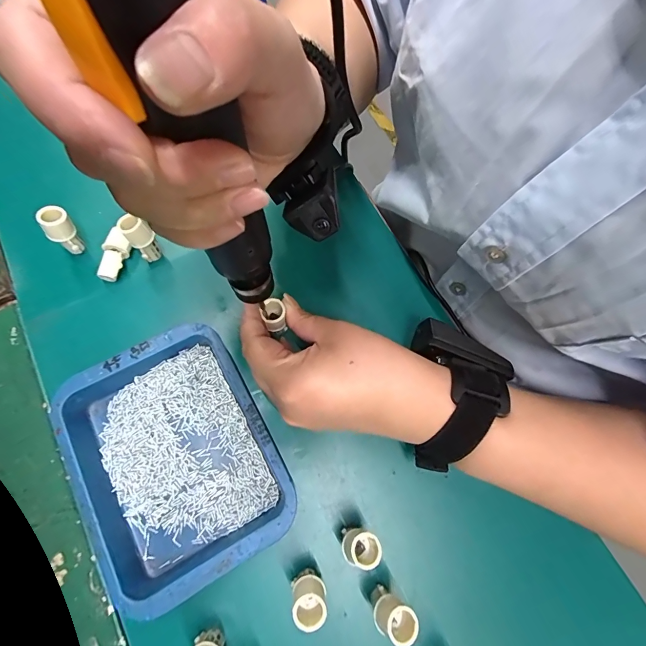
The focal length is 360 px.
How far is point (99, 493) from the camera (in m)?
0.228
